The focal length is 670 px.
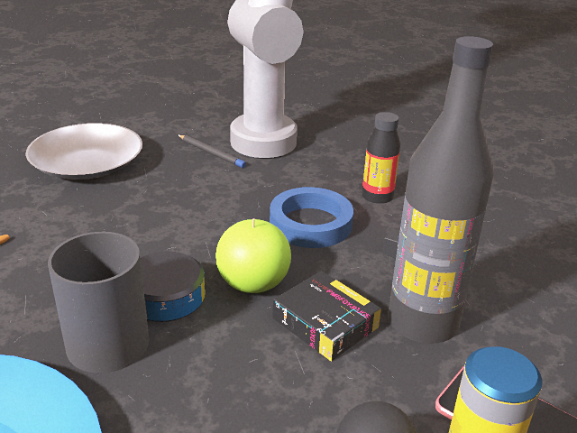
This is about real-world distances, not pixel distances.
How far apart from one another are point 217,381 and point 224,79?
759 mm

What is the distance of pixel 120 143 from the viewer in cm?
101.0

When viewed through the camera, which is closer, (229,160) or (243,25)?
(243,25)

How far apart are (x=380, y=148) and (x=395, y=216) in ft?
0.30

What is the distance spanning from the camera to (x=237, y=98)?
1.20 meters

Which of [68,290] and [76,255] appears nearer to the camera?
[68,290]

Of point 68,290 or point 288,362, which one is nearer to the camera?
point 68,290

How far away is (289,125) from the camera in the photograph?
102.6 cm

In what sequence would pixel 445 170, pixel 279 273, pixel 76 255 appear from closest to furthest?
1. pixel 445 170
2. pixel 76 255
3. pixel 279 273

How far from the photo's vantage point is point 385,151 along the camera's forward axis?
0.87 meters

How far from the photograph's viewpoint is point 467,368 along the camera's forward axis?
477 mm

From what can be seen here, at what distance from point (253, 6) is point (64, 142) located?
350 mm

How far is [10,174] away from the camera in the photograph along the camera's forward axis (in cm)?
94.7

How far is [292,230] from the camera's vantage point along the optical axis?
2.665 ft

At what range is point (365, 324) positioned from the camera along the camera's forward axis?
2.223 ft

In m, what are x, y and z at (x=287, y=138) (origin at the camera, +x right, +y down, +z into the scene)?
(-0.002, -0.116, 1.001)

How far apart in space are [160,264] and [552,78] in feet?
3.12

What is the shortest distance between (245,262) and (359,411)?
223 millimetres

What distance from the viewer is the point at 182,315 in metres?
0.70

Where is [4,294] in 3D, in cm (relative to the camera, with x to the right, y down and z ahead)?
(-30.8, 8.5, 73.0)

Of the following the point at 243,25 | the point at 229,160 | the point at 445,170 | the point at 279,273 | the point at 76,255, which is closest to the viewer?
the point at 445,170

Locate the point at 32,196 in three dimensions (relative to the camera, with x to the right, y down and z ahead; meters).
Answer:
(-0.344, -0.027, 0.900)

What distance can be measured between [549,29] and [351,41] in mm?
502
